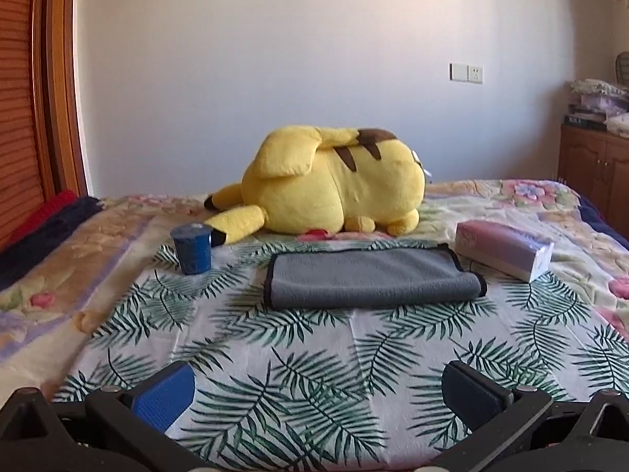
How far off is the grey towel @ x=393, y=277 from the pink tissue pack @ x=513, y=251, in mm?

203 mm

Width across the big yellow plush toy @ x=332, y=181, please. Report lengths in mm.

214 mm

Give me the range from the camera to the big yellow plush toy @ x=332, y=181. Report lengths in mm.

762 mm

